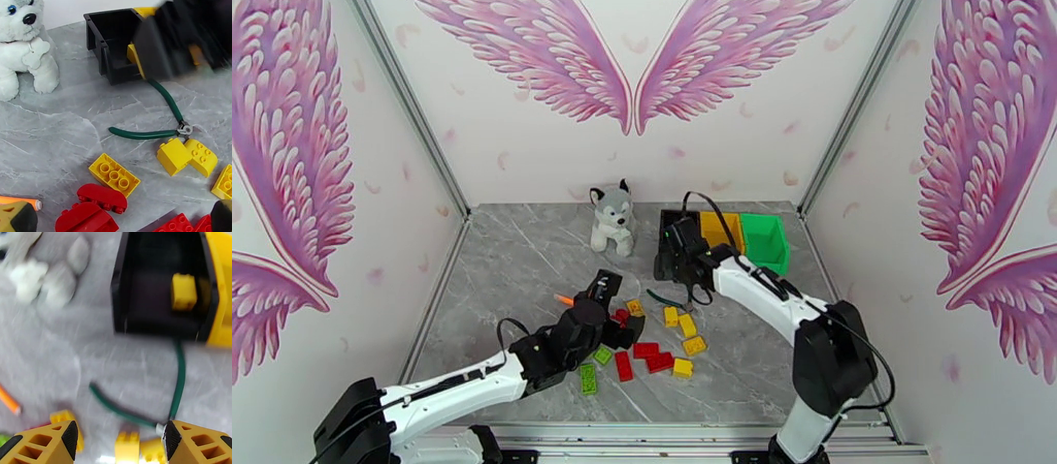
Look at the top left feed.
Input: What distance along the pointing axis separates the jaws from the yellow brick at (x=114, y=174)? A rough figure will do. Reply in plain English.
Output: Estimated 142 millimeters.
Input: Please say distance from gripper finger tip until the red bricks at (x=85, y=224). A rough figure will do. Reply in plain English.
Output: 152 millimeters from the fingertips.
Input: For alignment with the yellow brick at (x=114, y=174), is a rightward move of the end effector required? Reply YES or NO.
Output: NO
